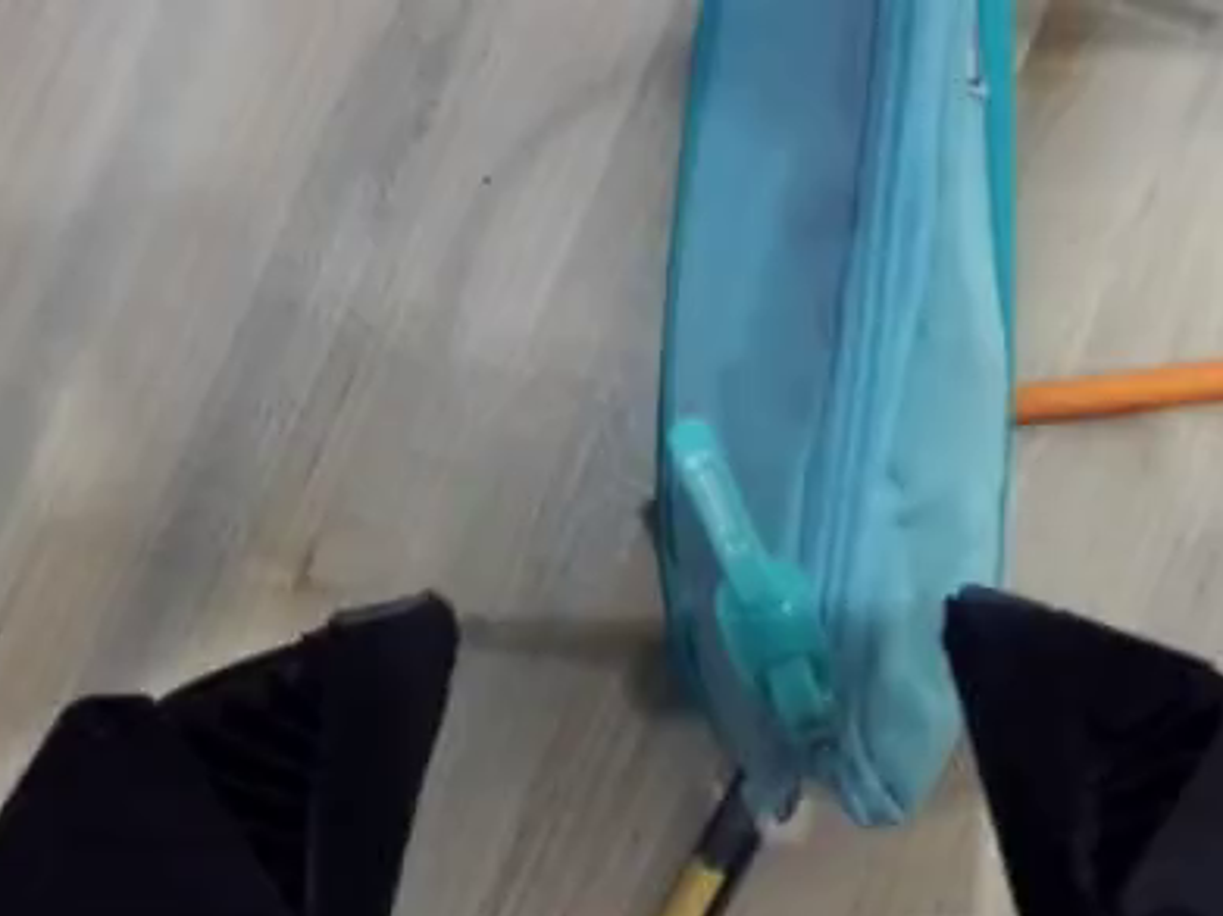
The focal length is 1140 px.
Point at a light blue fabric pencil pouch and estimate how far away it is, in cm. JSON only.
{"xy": [836, 467], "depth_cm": 21.2}
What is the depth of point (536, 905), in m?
0.296
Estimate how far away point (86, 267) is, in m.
0.286
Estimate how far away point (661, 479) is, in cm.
29.2
